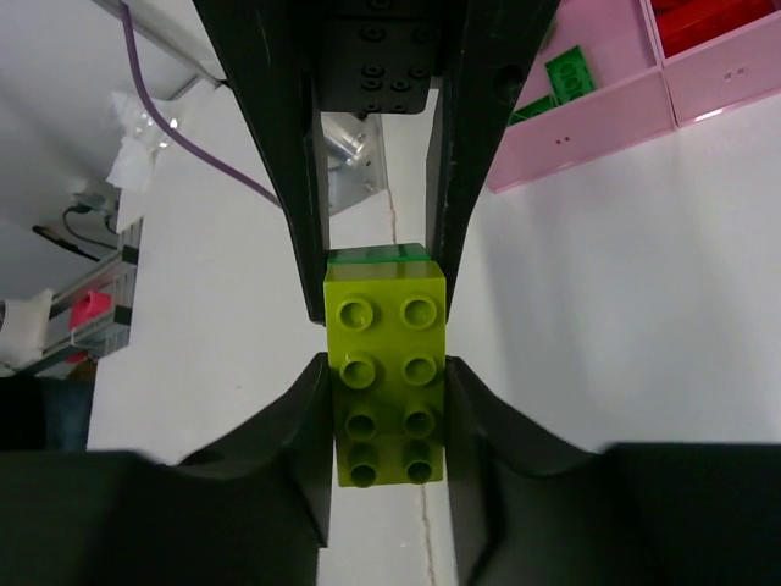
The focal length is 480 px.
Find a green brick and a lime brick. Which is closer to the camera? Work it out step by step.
Green brick: at (568, 72), depth: about 40.1 cm
Lime brick: at (383, 305), depth: about 12.6 cm
Compare the depths: 12.6 < 40.1
Answer: lime brick
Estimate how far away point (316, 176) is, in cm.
13.3
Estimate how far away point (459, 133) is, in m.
0.124
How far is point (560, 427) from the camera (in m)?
0.346
